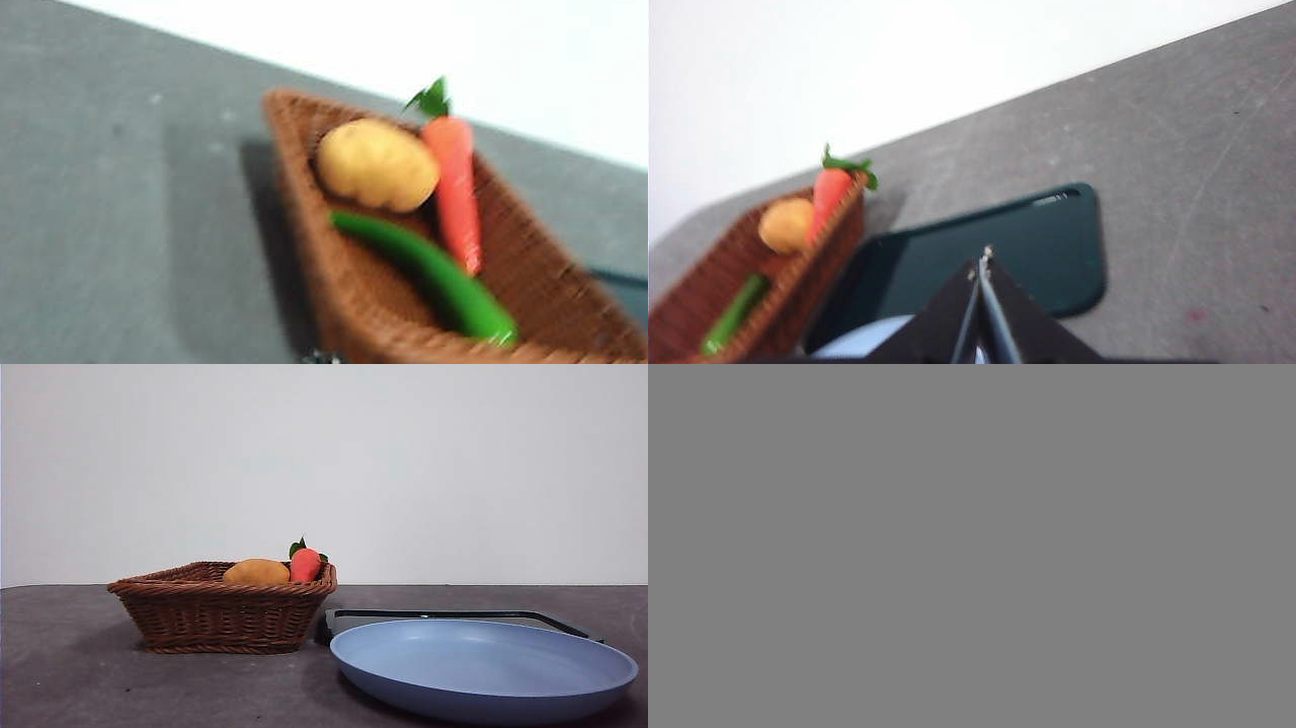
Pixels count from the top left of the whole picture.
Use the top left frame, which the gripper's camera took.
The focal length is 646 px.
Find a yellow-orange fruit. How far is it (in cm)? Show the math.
Pixel: (379, 165)
Edge pixels: (319, 144), (436, 185)
Size in pixels = sqrt((436 - 319)**2 + (185 - 144)**2) = 124 px
Actual size ~ 9.1 cm
Depth = focal length * actual size / size in pixels = 646 * 9.1 / 124 = 47.4 cm
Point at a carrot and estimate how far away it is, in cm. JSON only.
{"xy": [456, 190], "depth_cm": 48.0}
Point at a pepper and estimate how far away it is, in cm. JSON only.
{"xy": [427, 278], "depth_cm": 40.0}
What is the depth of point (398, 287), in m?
0.414
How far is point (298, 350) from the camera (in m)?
0.342
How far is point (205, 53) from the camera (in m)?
0.698
